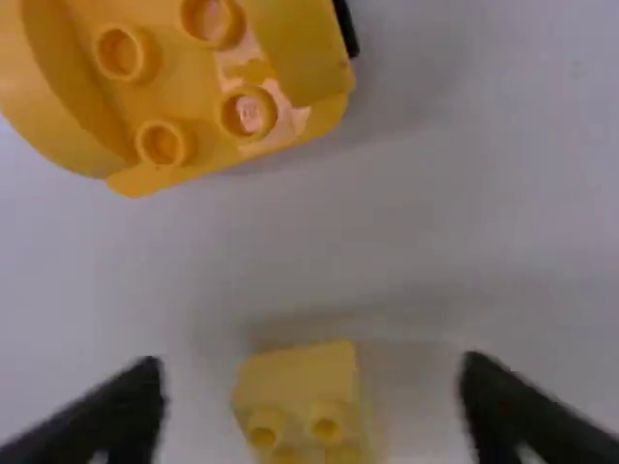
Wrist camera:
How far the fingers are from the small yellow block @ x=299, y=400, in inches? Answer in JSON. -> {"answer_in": 0.3}
